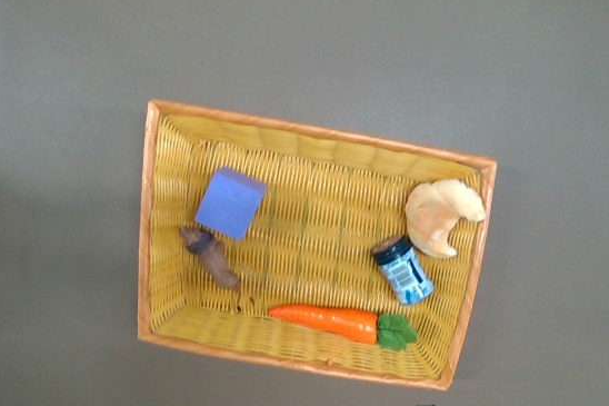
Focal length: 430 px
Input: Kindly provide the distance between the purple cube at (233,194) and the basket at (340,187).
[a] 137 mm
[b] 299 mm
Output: a
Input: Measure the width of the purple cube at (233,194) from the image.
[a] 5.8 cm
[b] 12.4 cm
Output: a
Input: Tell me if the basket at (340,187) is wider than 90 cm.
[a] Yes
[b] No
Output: b
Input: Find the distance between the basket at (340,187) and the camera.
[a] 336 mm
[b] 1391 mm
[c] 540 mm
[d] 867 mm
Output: c
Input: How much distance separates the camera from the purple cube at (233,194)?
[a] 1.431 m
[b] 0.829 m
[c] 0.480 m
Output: c
